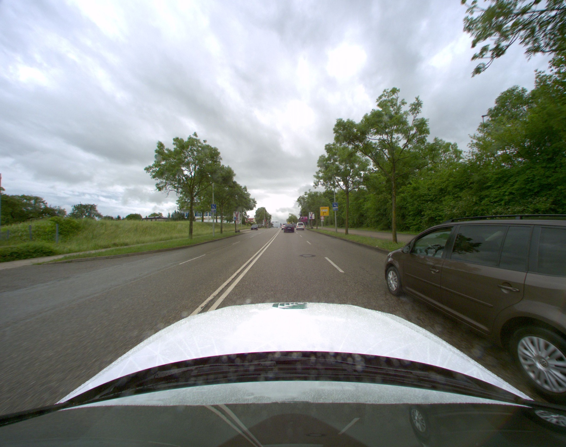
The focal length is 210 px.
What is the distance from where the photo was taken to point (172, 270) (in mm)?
7751

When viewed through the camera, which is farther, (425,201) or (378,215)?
(378,215)

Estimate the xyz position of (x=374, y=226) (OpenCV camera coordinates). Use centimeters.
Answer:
(1383, 70, 3330)

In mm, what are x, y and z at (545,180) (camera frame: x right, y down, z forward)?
(13317, -2117, 10924)

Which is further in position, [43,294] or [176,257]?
[176,257]

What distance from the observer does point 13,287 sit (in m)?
6.24

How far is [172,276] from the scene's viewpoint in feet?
22.1

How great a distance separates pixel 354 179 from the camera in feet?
65.1

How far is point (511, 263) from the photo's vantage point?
2.43m

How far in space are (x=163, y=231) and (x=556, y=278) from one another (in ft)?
107

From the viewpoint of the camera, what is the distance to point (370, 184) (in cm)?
1971

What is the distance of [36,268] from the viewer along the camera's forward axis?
8.59 meters

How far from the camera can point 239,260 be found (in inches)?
357

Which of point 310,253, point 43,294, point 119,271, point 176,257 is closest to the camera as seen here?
point 43,294

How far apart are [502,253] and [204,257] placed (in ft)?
35.2

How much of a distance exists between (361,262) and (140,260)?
10714 mm

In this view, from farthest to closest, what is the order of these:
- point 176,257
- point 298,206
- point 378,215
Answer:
point 298,206 → point 378,215 → point 176,257

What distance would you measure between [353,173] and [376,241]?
288 inches

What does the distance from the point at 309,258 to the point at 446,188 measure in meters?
15.8

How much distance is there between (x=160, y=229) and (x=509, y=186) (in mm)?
34340

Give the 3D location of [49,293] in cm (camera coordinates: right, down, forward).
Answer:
(-608, 181, 542)

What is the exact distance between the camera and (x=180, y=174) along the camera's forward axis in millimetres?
17690
